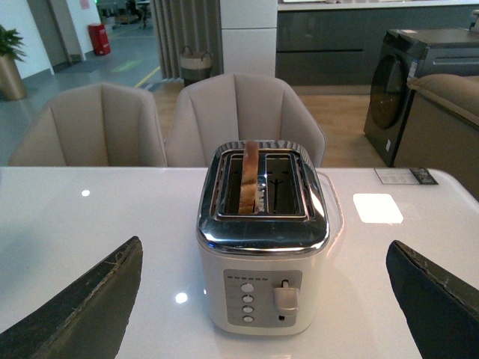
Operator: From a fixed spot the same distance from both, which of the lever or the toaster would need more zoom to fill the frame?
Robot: the lever
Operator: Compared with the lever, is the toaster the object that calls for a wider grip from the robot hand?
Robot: yes
